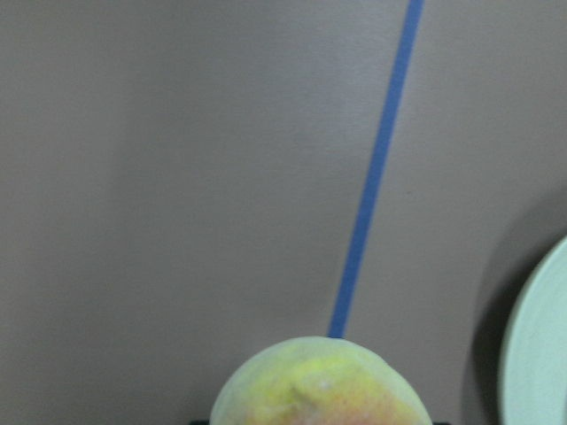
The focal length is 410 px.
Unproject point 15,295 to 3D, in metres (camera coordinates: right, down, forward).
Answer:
(-0.160, 0.050, 0.243)

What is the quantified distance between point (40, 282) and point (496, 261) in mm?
286

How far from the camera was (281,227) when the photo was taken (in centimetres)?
25.9

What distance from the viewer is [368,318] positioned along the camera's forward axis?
0.26m

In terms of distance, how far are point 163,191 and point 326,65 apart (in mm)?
135

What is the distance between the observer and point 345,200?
26.4 cm

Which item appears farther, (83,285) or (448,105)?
(448,105)

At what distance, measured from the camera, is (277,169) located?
26.3 cm

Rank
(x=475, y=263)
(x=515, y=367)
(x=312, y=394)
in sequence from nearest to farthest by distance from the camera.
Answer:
(x=312, y=394) < (x=515, y=367) < (x=475, y=263)

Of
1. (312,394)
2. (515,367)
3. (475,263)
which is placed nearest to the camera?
(312,394)

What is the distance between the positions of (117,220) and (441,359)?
0.722 feet

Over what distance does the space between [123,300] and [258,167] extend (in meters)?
0.12

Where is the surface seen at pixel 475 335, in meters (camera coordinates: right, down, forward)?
(0.122, 0.079, 0.260)

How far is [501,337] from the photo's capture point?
261mm

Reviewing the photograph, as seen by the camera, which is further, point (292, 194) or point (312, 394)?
point (292, 194)

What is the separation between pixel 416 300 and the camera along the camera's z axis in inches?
10.25

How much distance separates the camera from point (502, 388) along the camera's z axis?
23.5 centimetres

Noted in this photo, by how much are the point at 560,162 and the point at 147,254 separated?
28.0cm

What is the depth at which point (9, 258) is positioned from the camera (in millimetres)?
245

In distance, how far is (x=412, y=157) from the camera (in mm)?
270

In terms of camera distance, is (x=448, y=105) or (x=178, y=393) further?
(x=448, y=105)

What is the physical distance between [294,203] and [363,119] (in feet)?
0.24

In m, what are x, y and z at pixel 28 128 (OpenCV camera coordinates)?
(-0.158, -0.051, 0.253)
